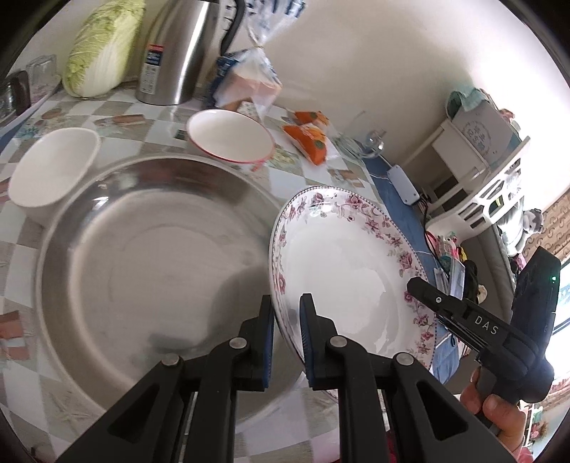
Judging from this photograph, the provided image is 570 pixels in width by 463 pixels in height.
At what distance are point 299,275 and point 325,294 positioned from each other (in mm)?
27

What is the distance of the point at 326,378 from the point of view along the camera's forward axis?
6.5 cm

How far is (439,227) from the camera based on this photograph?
539 mm

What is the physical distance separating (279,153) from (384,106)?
1.355 ft

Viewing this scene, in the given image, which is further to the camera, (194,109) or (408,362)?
(194,109)

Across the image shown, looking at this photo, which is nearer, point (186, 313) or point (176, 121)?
point (186, 313)

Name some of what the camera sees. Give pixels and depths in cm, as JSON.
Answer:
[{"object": "steel basin", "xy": [143, 271], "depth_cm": 15.1}, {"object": "floral plate", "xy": [342, 271], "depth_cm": 18.1}]

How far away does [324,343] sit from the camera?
0.265ft

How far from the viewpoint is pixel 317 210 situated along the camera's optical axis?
0.185 meters

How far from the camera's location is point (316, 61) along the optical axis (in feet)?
1.240

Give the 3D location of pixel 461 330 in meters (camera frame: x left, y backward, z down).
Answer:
(-0.185, -0.158, 0.089)

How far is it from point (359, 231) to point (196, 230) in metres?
0.158

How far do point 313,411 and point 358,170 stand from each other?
19.50 inches

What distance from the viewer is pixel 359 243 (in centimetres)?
20.6

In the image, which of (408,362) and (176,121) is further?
(176,121)

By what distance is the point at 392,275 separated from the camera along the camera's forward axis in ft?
0.679

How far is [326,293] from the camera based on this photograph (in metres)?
0.160

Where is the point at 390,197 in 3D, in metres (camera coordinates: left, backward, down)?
(-0.273, -0.505, -0.121)
